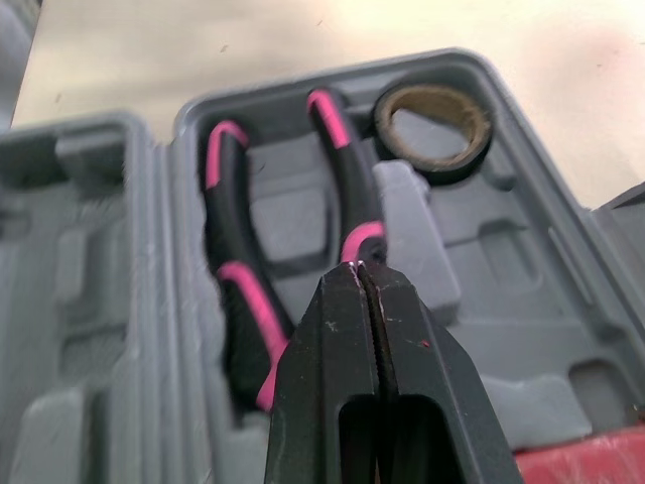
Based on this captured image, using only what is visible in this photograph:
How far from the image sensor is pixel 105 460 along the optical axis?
0.10m

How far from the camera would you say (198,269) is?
119 millimetres

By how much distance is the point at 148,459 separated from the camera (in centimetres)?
9.1

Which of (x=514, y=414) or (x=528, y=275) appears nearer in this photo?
(x=514, y=414)

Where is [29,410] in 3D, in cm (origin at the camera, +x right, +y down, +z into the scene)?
(-7.6, 4.4, 10.1)

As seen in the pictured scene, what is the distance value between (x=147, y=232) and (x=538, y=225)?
12.2cm

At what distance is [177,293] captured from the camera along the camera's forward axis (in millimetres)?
112

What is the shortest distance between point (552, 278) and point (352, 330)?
0.276 ft

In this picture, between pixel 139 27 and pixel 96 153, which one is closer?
pixel 96 153

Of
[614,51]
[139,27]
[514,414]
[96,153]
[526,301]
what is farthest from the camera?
[139,27]

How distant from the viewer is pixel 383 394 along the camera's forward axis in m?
0.06

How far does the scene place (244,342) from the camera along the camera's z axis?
10.6 centimetres

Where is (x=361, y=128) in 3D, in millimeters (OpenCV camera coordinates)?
(14, -43, 149)

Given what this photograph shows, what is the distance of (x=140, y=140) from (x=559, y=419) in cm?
14.9

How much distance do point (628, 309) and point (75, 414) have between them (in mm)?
149

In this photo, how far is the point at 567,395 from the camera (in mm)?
99

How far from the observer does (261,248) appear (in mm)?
128

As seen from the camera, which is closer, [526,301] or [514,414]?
[514,414]

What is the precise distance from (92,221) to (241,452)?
0.09 metres

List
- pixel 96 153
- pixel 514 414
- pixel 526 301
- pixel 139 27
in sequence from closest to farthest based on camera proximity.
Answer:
pixel 514 414 → pixel 526 301 → pixel 96 153 → pixel 139 27

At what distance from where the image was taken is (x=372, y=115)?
0.15 m

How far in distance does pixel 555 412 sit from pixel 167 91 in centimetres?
18.4

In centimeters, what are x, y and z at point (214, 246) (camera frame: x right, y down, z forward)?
(-3.4, 0.1, 12.2)
